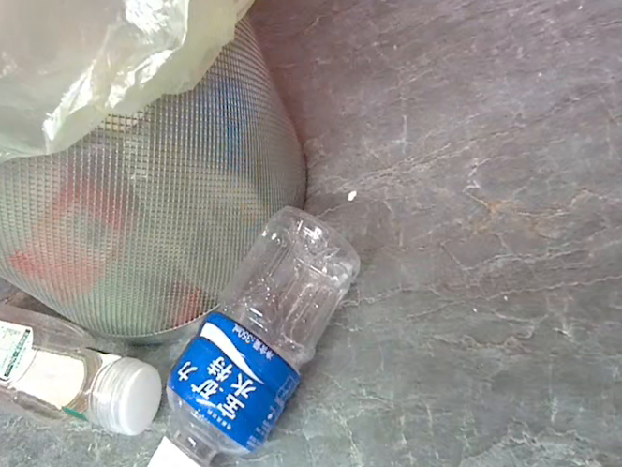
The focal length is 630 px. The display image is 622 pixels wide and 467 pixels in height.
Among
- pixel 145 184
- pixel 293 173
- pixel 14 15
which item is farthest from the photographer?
pixel 293 173

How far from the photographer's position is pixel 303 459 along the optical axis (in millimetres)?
367

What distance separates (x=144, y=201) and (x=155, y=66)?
111 millimetres

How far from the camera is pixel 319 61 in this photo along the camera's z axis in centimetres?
51.3

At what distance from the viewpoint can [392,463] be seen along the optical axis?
1.159ft

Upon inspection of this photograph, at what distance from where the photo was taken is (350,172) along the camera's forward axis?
1.480ft

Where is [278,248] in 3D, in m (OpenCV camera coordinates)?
(-0.021, 0.007, 0.371)

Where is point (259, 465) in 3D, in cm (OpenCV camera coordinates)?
(-3.2, 12.3, 37.3)

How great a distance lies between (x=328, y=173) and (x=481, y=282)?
0.132 m

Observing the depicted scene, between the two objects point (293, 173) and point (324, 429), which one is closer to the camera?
point (324, 429)

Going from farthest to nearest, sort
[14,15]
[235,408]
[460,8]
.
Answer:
[460,8]
[235,408]
[14,15]

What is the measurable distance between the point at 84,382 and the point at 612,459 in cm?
28.9

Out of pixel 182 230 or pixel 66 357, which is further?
pixel 66 357

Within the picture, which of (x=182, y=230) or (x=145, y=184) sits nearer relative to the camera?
(x=145, y=184)

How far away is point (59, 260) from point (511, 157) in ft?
0.929

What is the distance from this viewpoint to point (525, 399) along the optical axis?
349mm

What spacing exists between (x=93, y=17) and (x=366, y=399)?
0.252 meters

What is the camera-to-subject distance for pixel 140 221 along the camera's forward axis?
325 millimetres

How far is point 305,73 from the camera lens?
511mm

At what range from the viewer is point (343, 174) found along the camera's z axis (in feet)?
1.483

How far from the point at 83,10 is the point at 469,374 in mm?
268

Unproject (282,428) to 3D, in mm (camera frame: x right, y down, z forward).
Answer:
(-19, 105, 379)

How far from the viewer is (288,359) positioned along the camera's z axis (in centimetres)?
35.5
